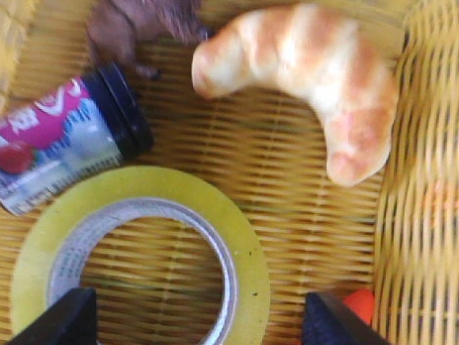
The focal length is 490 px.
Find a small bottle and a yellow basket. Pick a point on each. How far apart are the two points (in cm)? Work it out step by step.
Small bottle: pixel (55, 143), depth ≈ 22.6 cm
Yellow basket: pixel (441, 179), depth ≈ 24.0 cm
Offset in the image plane ≈ 18.5 cm
Depth offset = 24.0 - 22.6 = 1.4 cm
Total distance = √(offset in the image plane² + depth offset²) = √(18.5² + 1.4²) = 18.6 cm
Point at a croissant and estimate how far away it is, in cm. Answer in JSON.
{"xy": [312, 65], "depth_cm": 24.4}
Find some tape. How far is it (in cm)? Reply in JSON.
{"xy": [146, 292], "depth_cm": 26.1}
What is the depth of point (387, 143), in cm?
25.0
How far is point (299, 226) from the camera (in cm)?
26.8
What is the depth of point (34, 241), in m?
0.22
